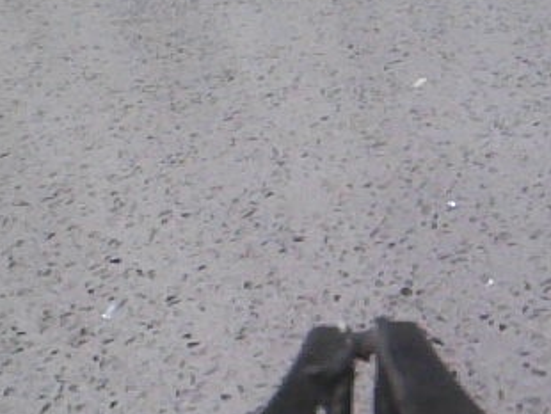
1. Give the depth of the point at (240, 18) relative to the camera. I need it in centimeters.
The z-distance from the camera to the point at (240, 18) is 33.7 centimeters.
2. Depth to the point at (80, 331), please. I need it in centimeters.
In camera coordinates, the point at (80, 331) has a depth of 20.7 centimeters.
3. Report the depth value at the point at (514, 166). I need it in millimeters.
The camera is separated from the point at (514, 166) by 226 millimeters.
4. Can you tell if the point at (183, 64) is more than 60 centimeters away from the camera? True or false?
false
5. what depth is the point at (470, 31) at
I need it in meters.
The distance between the lens and the point at (470, 31) is 0.293 meters.
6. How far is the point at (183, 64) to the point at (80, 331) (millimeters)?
The vector from the point at (183, 64) to the point at (80, 331) has a length of 132 millimeters.
